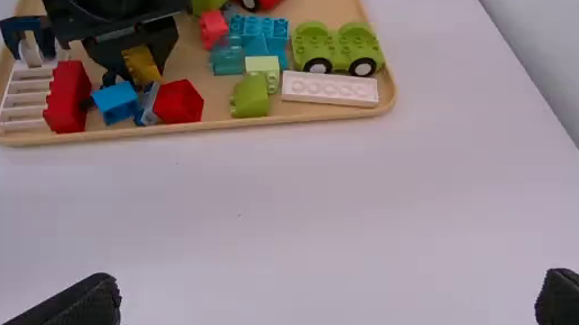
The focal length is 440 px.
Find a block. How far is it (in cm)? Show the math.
Pixel: (336, 90)
Edges: (283, 85), (377, 92)
Apparent size = sqrt((377 - 283)^2 + (92 - 85)^2) = 94 px
Real size: about 9.4 cm
Distance = focal length * real size / apparent size = 440 * 9.4 / 94 = 44.0 cm
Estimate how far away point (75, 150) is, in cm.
37.6
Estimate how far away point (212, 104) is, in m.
0.422
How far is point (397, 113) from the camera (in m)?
0.450
